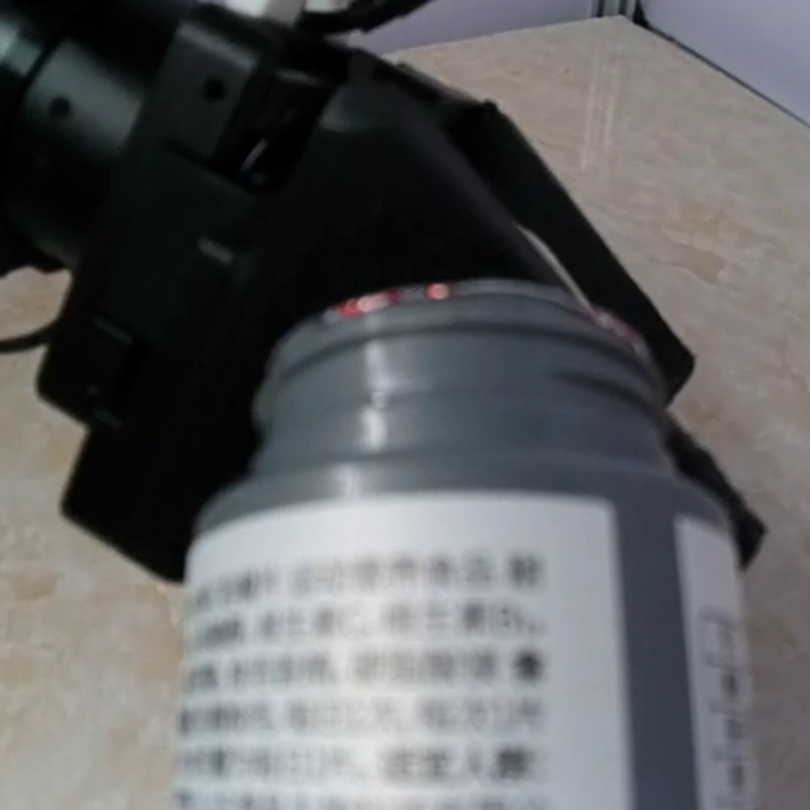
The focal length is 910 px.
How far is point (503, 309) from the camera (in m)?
0.07
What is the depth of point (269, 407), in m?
0.09
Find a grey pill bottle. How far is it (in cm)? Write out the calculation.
Pixel: (485, 393)
Opposite edges: (196, 545), (732, 545)
Apparent size = 732 - 196 = 536 px
Actual size ~ 4.4 cm
Depth = focal length * actual size / apparent size = 910 * 4.4 / 536 = 7.5 cm
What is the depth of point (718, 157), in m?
0.58
